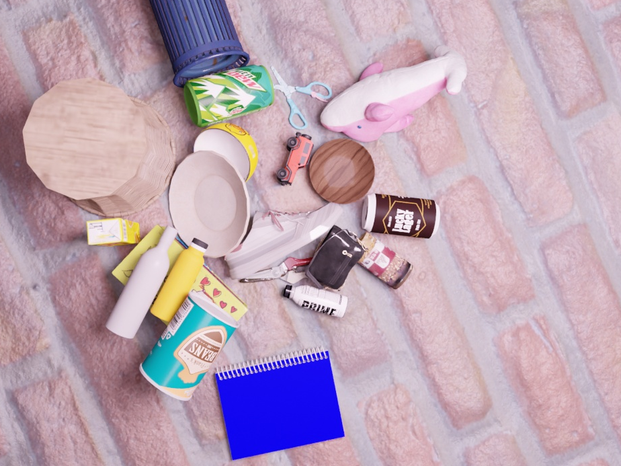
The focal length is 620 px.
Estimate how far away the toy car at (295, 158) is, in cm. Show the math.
Edges: (304, 133), (286, 185)
True span ≈ 9.8 cm
Span in the image = √((304 − 286)² + (185 − 133)²) = 55 px
Distance from the camera = focal length × true span ÷ span in the image = 620 × 9.8 ÷ 55 = 110.5 cm
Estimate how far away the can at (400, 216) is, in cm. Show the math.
Edges: (362, 211), (439, 220)
True span ≈ 14.1 cm
Span in the image = √((439 − 362)² + (220 − 211)²) = 78 px
Distance from the camera = focal length × true span ÷ span in the image = 620 × 14.1 ÷ 78 = 112.1 cm
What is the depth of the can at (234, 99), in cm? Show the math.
Edges: (186, 106), (271, 80)
True span ≈ 15.8 cm
Span in the image = √((271 − 186)² + (106 − 80)²) = 89 px
Distance from the camera = focal length × true span ÷ span in the image = 620 × 15.8 ÷ 89 = 110.1 cm
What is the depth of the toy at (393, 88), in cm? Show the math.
Edges: (332, 131), (455, 51)
True span ≈ 26.0 cm
Span in the image = √((455 − 332)² + (131 − 51)²) = 147 px
Distance from the camera = focal length × true span ÷ span in the image = 620 × 26.0 ÷ 147 = 109.7 cm
